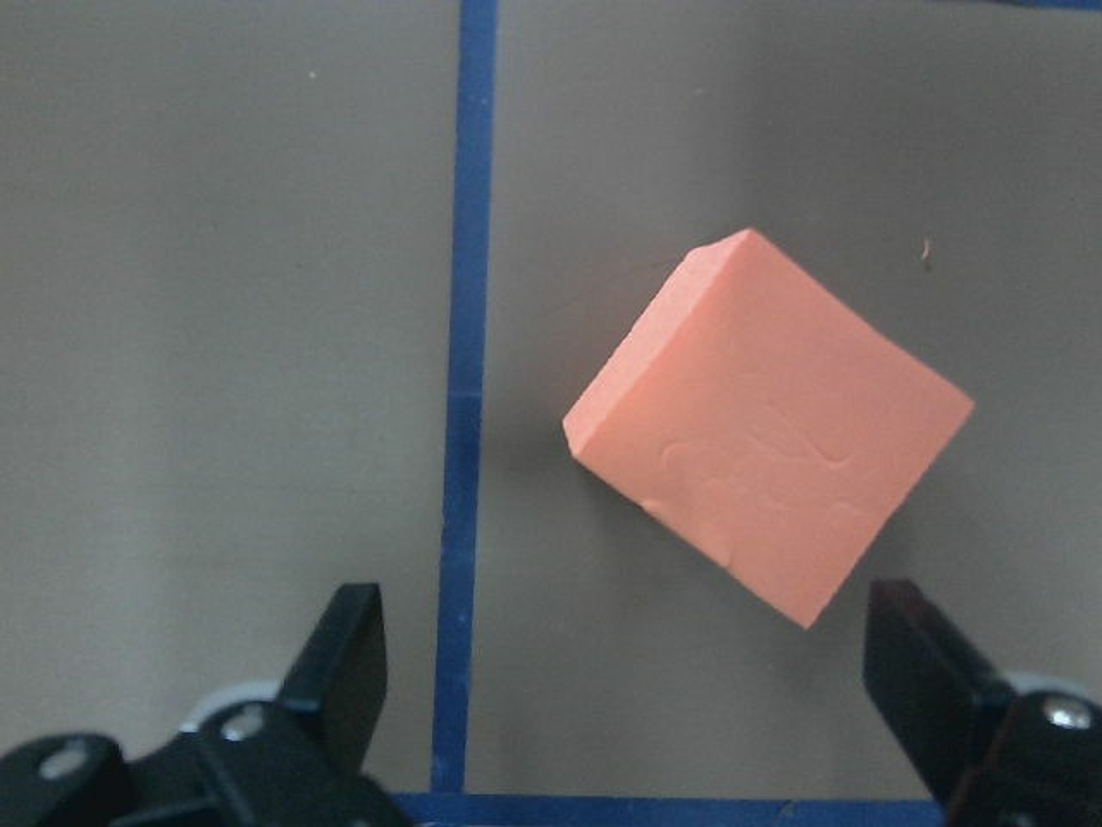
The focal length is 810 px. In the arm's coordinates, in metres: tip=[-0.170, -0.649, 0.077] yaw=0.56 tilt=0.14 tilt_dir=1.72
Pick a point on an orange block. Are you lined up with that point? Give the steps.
Orange block: at (763, 422)
Where the gripper would land: (597, 526)
Error right in the picture ≈ 0.030 m
Error up in the picture ≈ 0.035 m
Picture right, in the arm's axes = (cos(yaw), sin(yaw)) = (cos(0.56), sin(0.56)) = (0.847, 0.531)
Picture up, in the arm's axes = (-sin(yaw), cos(yaw)) = (-0.531, 0.847)
Move = error right × picture right + error up × picture up = 0.030 × (0.847, 0.531) + 0.035 × (-0.531, 0.847) = (0.007, 0.046) m
Goal = tip + move = (-0.170, -0.649) + (0.007, 0.046) = (-0.163, -0.603) m
Distance to move = √(0.007² + 0.046²) = 0.047 m
Lined up (within 0.02 m)? 0.047 ≥ 0.02, so no
